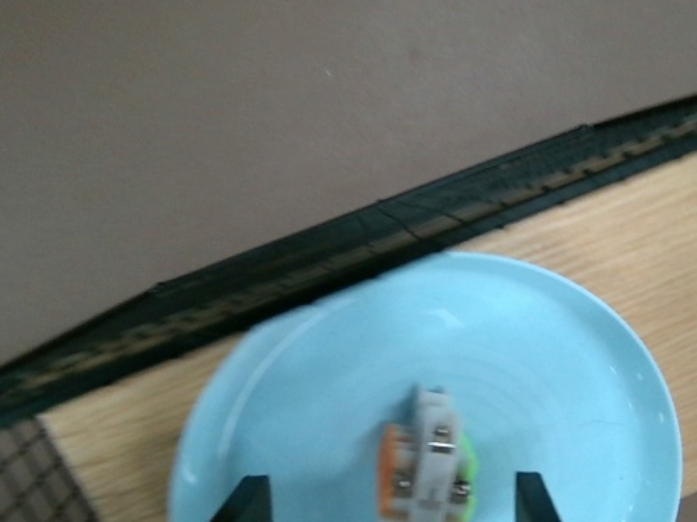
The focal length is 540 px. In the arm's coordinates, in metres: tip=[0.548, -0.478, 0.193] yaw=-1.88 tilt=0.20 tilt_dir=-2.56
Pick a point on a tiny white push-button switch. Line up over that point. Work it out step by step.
Tiny white push-button switch: at (423, 504)
Where the gripper would land: (391, 477)
Error right in the image ≈ 0.010 m
Error up in the image ≈ -0.008 m
Image right, in the arm's axes = (cos(yaw), sin(yaw)) = (cos(-1.88), sin(-1.88)) = (-0.304, -0.953)
Image up, in the arm's axes = (-sin(yaw), cos(yaw)) = (0.953, -0.304)
Move = error right · image right + error up · image up = 0.010 · (-0.304, -0.953) + (-0.008) · (0.953, -0.304) = (-0.011, -0.007) m
Target = tip + move = (0.548, -0.478) + (-0.011, -0.007) = (0.537, -0.485) m
Distance to move = √((-0.011)² + (-0.007)²) = 0.013 m
Already lined up (within 0.02 m)? 0.013 < 0.02, so yes
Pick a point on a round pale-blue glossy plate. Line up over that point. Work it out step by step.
Round pale-blue glossy plate: at (577, 370)
Where the gripper would land: (391, 477)
Error right in the image ≈ 0.072 m
Error up in the image ≈ 0.023 m
Image right, in the arm's axes = (cos(yaw), sin(yaw)) = (cos(-1.88), sin(-1.88)) = (-0.304, -0.953)
Image up, in the arm's axes = (-sin(yaw), cos(yaw)) = (0.953, -0.304)
Move = error right · image right + error up · image up = 0.072 · (-0.304, -0.953) + 0.023 · (0.953, -0.304) = (0.000, -0.076) m
Target = tip + move = (0.548, -0.478) + (0.000, -0.076) = (0.548, -0.554) m
Distance to move = √(0.000² + (-0.076)²) = 0.076 m
Already lined up (within 0.02 m)? 0.076 ≥ 0.02, so no
